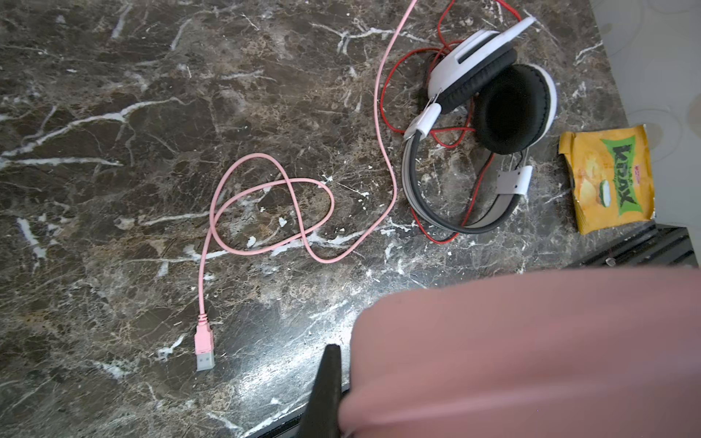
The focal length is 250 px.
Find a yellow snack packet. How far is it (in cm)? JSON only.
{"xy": [607, 178], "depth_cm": 40.7}
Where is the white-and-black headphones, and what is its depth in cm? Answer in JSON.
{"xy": [493, 106], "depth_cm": 32.7}
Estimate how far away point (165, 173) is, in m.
0.256
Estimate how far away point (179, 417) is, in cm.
24.1
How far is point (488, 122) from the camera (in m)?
0.340
